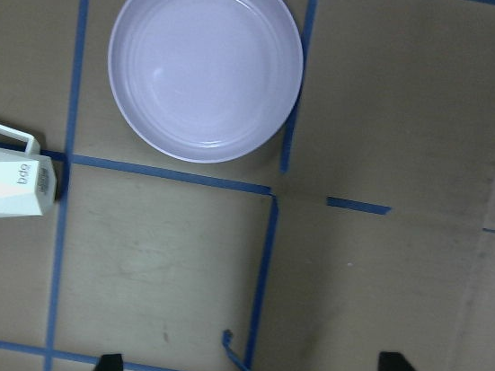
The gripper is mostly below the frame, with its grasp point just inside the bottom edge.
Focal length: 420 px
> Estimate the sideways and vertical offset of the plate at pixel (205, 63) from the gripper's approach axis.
Left 2.9 centimetres, up 18.2 centimetres
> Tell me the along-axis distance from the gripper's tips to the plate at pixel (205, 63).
About 30.7 centimetres
